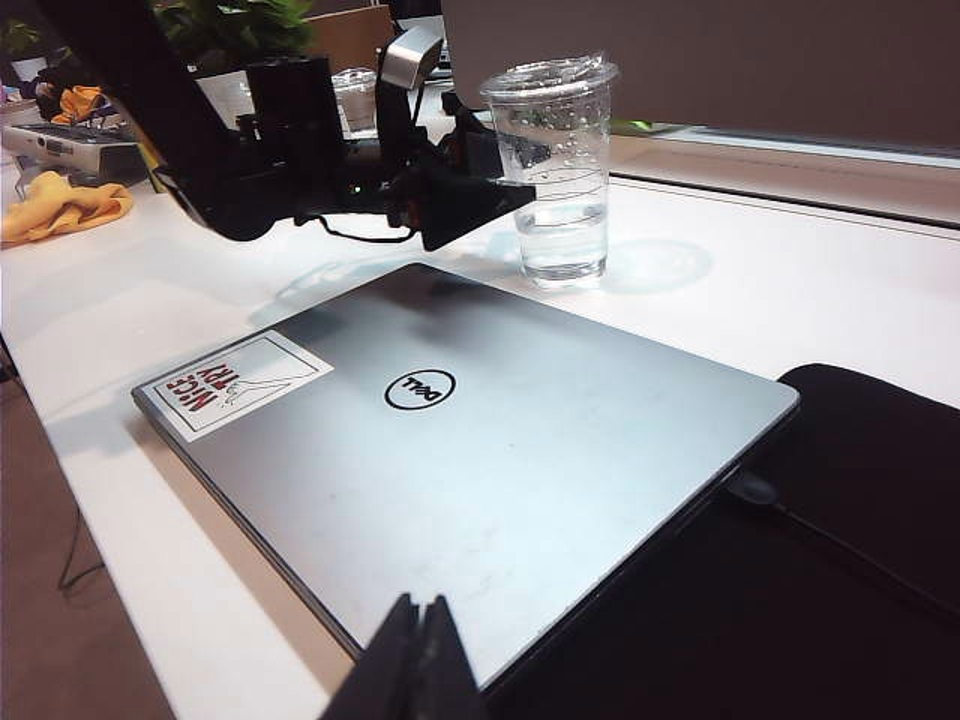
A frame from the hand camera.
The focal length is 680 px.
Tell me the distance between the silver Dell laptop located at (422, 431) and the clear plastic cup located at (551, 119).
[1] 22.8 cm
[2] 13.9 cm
[1] 22.8 cm
